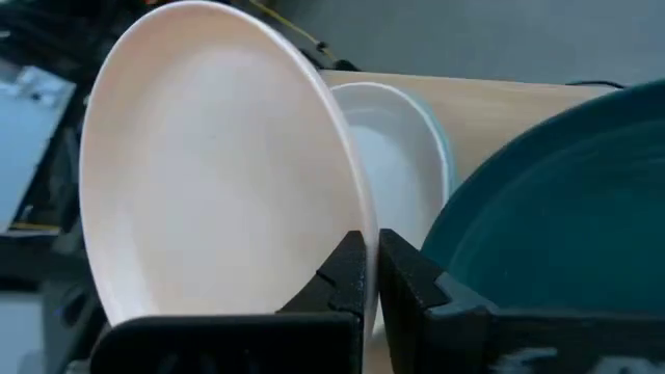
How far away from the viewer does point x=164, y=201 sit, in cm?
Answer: About 17.1 cm.
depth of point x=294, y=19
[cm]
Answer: About 265.7 cm.
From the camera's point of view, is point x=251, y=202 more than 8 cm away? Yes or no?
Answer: Yes.
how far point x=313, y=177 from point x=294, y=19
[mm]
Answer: About 2887 mm.
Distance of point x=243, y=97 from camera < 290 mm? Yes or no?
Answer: Yes.
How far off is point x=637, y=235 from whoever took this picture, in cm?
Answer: About 13.6 cm.
